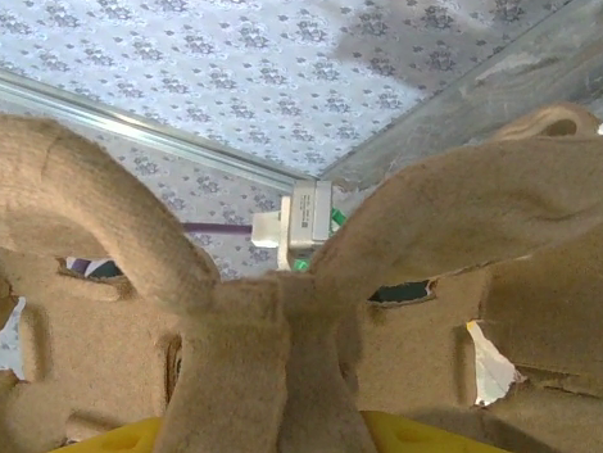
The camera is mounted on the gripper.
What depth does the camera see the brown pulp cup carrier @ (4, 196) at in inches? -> 2.7 inches
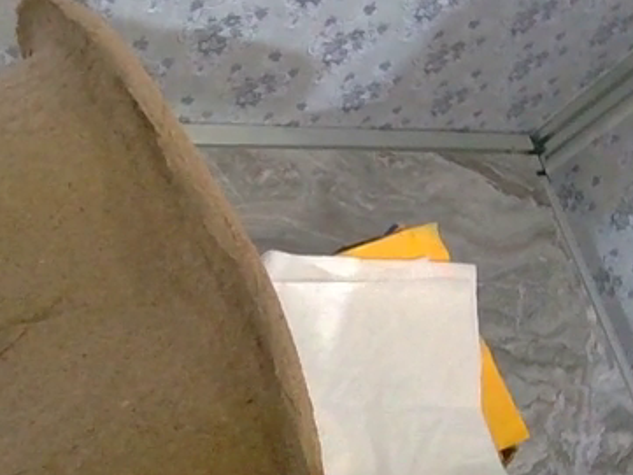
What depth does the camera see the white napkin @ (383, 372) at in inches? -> 21.1 inches
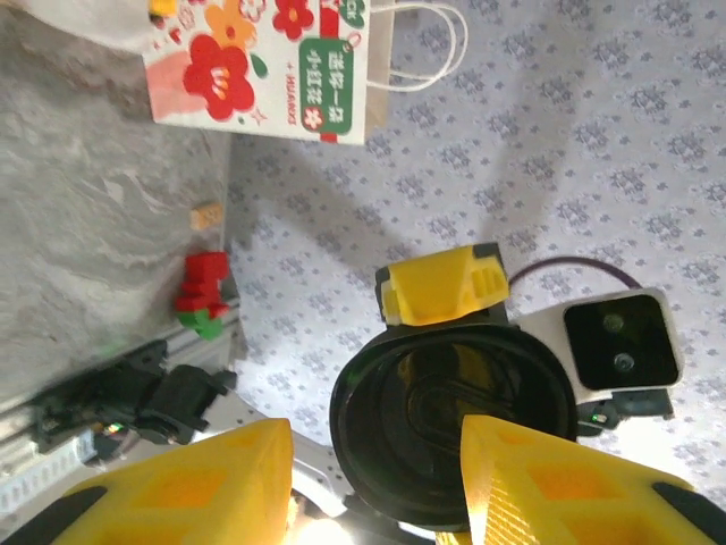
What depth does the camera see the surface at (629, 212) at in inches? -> 26.2 inches
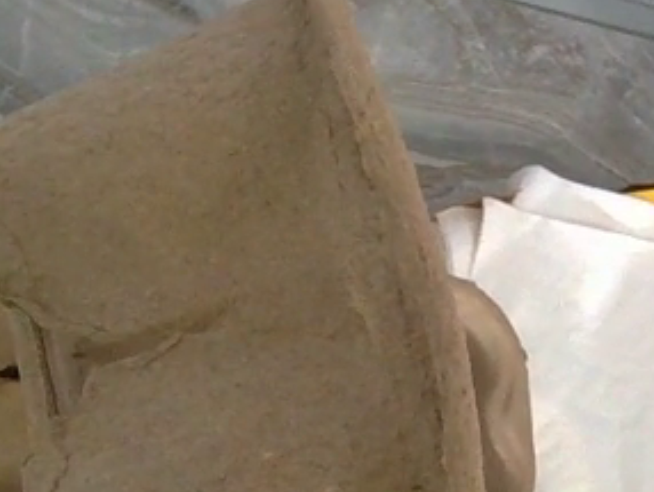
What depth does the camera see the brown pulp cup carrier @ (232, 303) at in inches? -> 3.9 inches
